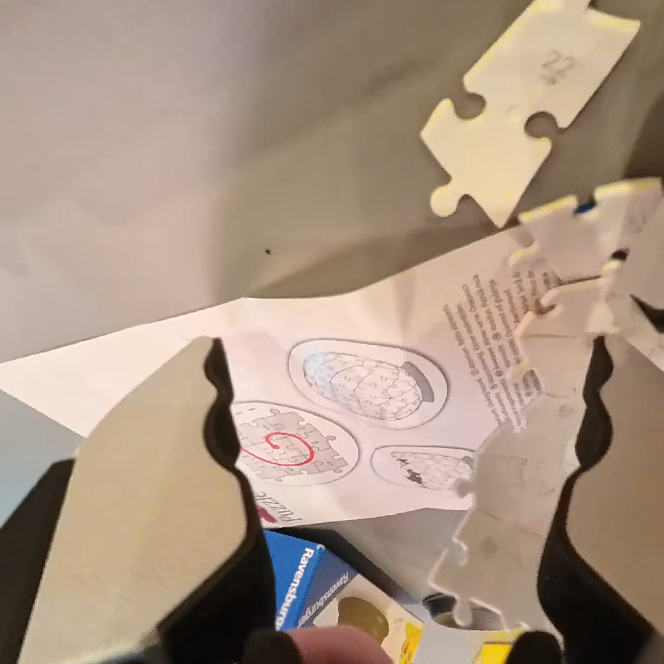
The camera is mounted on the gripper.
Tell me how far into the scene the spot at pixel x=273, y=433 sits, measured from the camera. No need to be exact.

That's 8 inches.

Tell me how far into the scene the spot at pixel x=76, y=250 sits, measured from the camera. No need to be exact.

That's 5 inches.

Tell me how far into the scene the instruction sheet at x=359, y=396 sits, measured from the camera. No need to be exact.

That's 7 inches.

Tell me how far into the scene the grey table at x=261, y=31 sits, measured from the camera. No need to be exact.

That's 4 inches.

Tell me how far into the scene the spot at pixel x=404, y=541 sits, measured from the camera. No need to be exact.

That's 11 inches.

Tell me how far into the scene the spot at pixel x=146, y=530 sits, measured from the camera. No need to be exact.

That's 3 inches.

